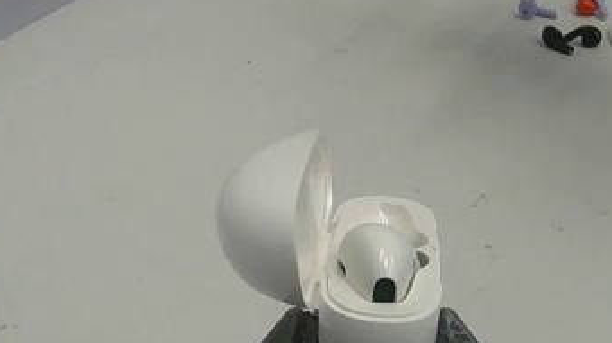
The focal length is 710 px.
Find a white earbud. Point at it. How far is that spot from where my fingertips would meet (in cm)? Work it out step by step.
Where the fingertips would meet: at (378, 326), depth ≈ 14.9 cm
White earbud: at (379, 264), depth ≈ 11.6 cm
Ahead = object depth - fingertip depth = 11.6 - 14.9 = -3.3 cm
Right of the fingertips ≈ 0.0 cm
Down from the fingertips ≈ -1.4 cm
Straight-line distance = √(ahead² + right² + down²) = √((-3.3)² + 0.0² + (-1.4)²) = 3.6 cm
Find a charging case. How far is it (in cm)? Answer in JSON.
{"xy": [282, 228], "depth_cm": 11.6}
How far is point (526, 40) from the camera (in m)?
0.552
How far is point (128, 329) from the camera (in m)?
0.366
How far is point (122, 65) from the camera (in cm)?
56.6
